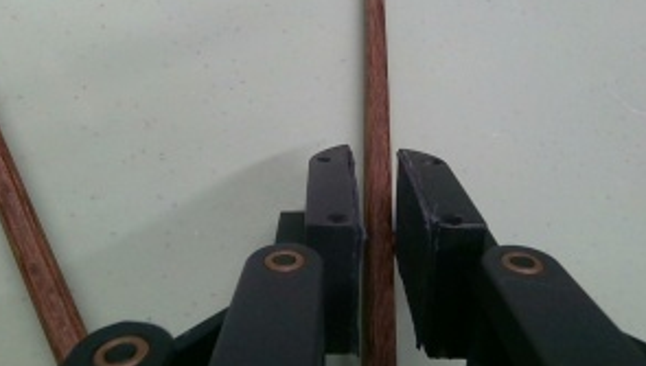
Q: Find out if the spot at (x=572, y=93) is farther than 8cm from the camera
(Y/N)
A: Y.
